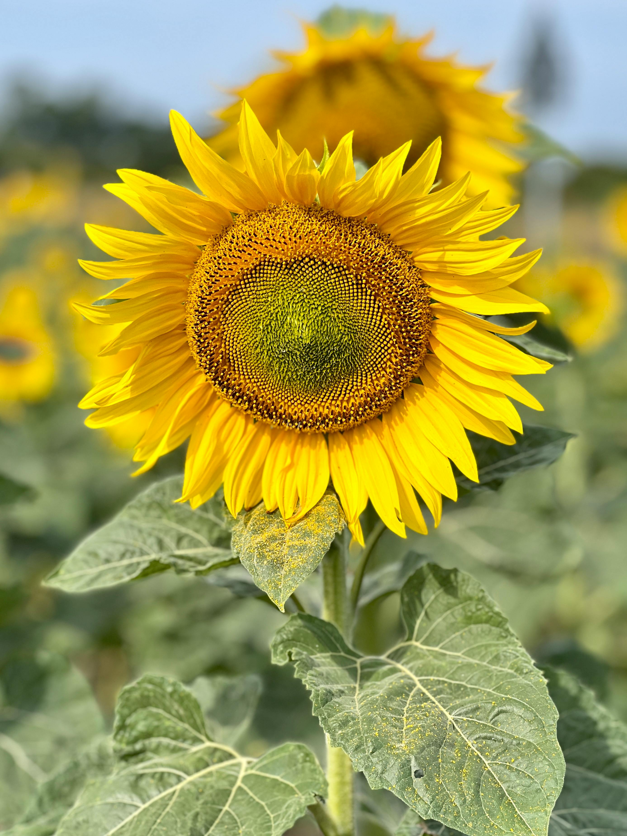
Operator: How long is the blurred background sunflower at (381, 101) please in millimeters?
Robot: About 210 millimeters
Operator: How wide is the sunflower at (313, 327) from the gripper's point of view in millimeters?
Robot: About 230 millimeters
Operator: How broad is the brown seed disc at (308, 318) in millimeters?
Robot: About 117 millimeters
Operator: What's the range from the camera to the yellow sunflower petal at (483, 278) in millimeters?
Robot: About 580 millimeters
